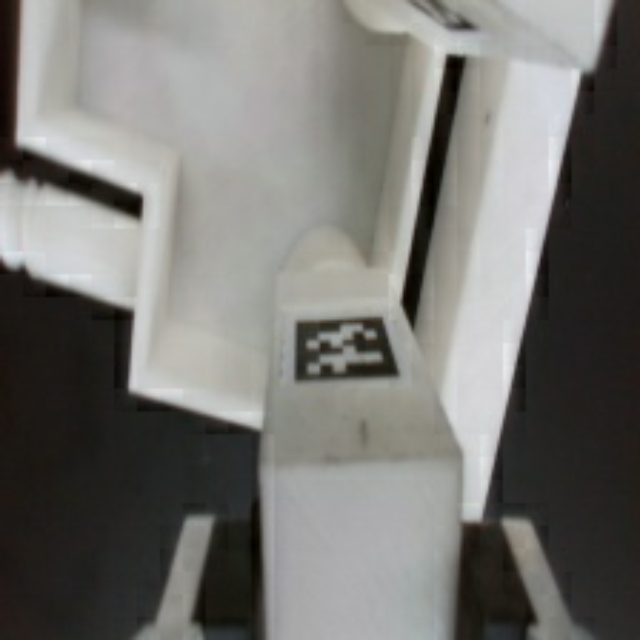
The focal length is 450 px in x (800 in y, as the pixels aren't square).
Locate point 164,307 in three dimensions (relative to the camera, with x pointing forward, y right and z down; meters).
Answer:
(0.143, -0.051, -0.001)

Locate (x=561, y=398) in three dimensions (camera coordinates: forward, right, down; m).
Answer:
(0.170, 0.089, 0.018)

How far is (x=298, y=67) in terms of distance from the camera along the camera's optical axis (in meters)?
0.14

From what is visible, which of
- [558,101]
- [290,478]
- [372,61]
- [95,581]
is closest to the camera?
[290,478]

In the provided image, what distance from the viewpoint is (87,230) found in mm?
128

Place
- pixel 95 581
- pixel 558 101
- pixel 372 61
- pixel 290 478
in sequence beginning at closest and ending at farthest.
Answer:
1. pixel 290 478
2. pixel 558 101
3. pixel 372 61
4. pixel 95 581

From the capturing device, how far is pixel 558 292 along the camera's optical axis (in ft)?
0.53

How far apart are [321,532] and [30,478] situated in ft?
0.45

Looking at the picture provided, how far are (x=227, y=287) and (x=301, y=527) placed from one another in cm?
9.1

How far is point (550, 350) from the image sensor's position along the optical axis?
0.17m

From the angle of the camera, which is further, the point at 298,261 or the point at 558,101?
the point at 298,261

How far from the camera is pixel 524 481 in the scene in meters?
0.17

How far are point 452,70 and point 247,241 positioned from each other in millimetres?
72

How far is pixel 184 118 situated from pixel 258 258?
0.107 ft

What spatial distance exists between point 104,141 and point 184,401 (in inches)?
1.77

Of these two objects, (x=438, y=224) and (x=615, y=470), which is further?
(x=615, y=470)

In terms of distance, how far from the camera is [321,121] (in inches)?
5.56

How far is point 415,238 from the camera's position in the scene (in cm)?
15.2

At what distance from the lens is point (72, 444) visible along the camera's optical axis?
155 mm

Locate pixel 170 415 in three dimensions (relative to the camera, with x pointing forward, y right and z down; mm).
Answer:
(157, -54, 20)

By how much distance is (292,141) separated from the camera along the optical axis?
0.464 ft

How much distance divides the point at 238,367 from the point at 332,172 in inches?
1.81
